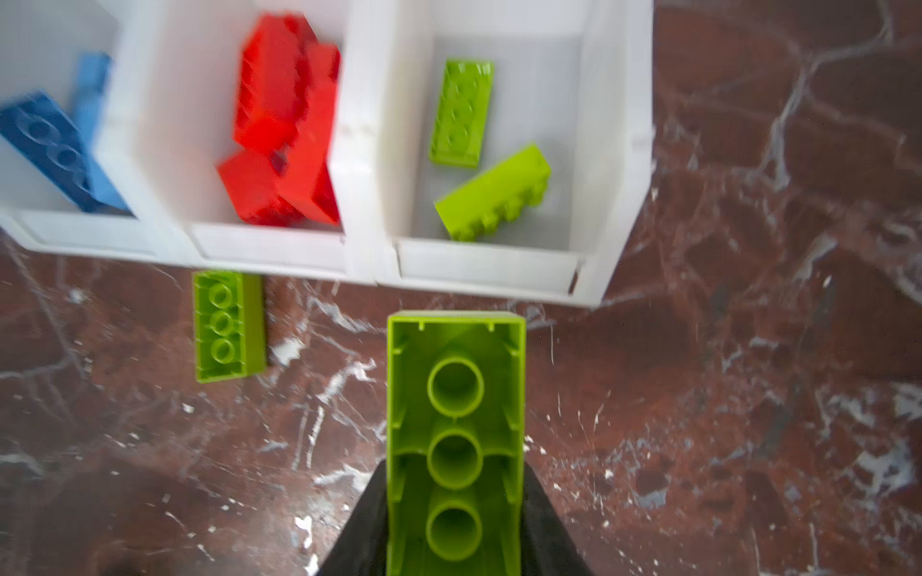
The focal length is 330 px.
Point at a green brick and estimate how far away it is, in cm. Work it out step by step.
Pixel: (466, 80)
Endpoints: (452, 165), (471, 61)
Apparent span = √((471 − 452)² + (165 − 61)²) = 106 px
Actual span ≈ 6.6 cm
Distance = focal length × actual span ÷ apparent span = 330 × 6.6 ÷ 106 = 20.5 cm
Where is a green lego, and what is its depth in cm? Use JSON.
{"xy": [228, 293], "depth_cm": 20.2}
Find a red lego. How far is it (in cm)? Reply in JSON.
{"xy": [248, 173], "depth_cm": 19.4}
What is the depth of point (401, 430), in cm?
8.1
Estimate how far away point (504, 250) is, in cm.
16.0
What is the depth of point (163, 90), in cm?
16.1
